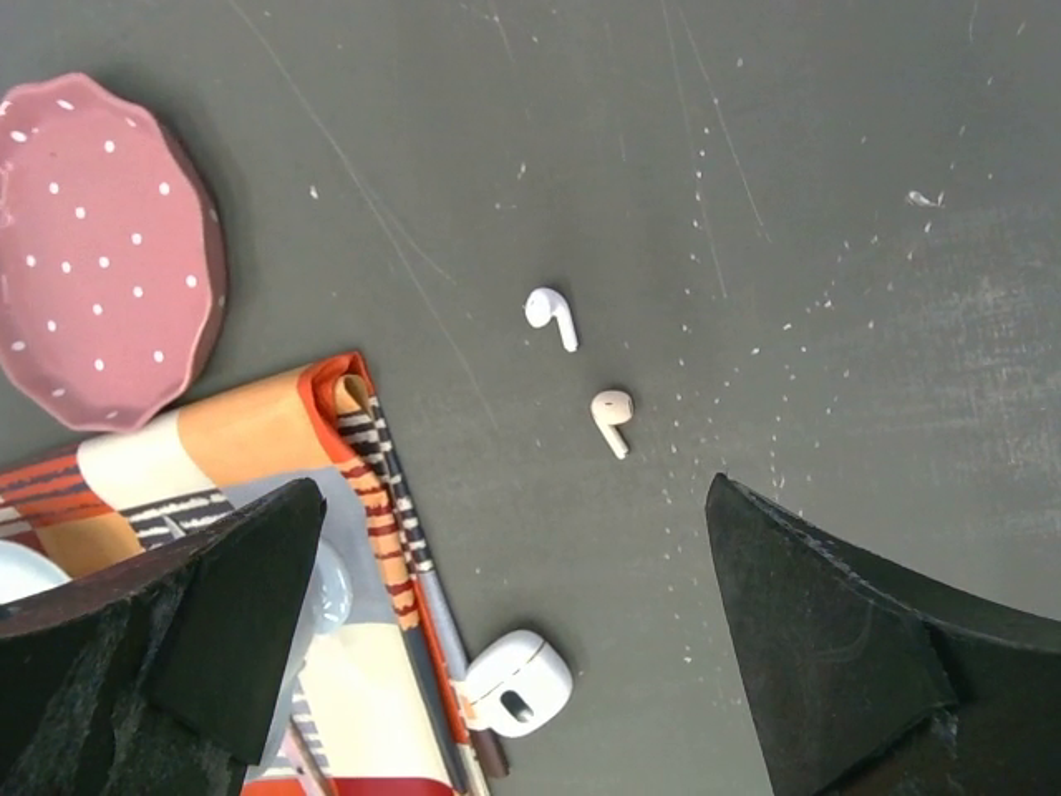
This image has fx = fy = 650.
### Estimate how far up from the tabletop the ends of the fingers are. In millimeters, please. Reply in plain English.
I'd estimate 154 mm.

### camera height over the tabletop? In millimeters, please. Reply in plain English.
The camera is at 288 mm.

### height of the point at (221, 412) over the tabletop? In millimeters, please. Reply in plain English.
Its height is 24 mm.

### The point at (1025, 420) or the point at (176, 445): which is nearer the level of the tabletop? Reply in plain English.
It's the point at (1025, 420).

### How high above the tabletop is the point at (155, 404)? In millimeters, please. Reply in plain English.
It's 15 mm up.

